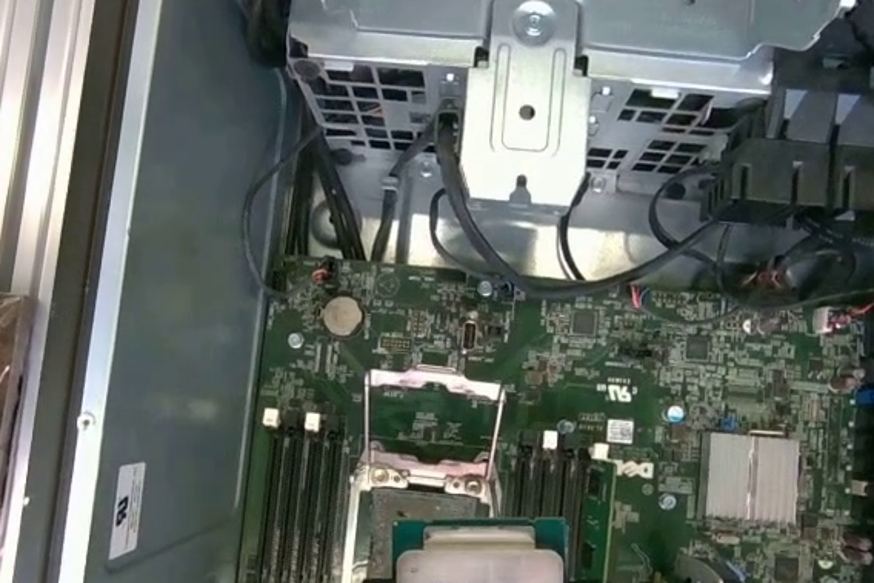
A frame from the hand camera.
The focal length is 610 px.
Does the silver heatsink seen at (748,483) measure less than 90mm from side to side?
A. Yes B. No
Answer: A
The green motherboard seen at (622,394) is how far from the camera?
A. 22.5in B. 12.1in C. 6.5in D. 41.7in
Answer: B
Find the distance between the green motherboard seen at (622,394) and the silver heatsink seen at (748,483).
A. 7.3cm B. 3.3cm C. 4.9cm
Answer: A
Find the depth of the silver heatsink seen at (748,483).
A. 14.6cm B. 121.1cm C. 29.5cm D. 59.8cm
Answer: C
